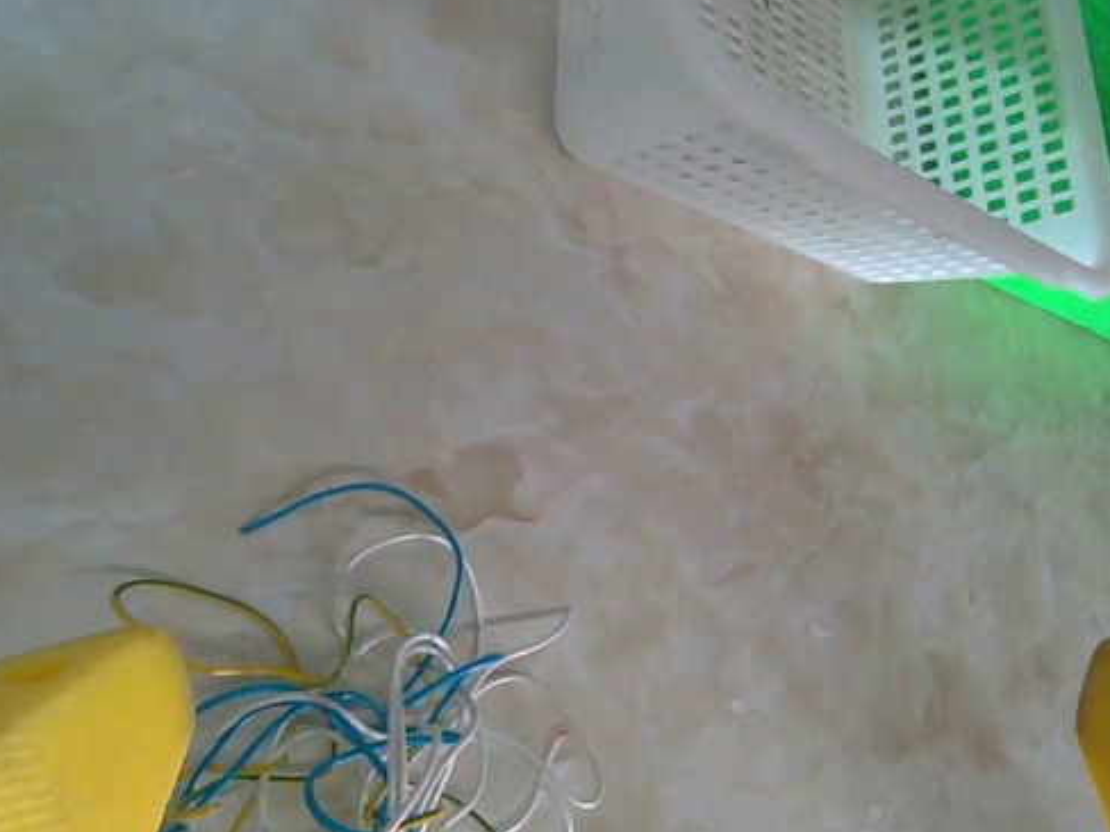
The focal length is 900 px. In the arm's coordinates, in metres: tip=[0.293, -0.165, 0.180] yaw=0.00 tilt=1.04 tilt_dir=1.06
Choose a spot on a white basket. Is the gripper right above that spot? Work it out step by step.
White basket: at (906, 135)
Going straight down, the gripper lands at: (201, 699)
Gap right in the image ≈ 0.280 m
Gap up in the image ≈ 0.272 m
Image right, in the arm's axes = (cos(yaw), sin(yaw)) = (cos(0.00), sin(0.00)) = (1.000, 0.000)
Image up, in the arm's axes = (-sin(yaw), cos(yaw)) = (0.000, 1.000)
Move = gap right × image right + gap up × image up = 0.280 × (1.000, 0.000) + 0.272 × (0.000, 1.000) = (0.280, 0.272) m
New position = tip + move = (0.293, -0.165) + (0.280, 0.272) = (0.573, 0.107) m
Length of the move = √(0.280² + 0.272²) = 0.390 m
Lined up (within 0.02 m)? 0.390 ≥ 0.02, so no
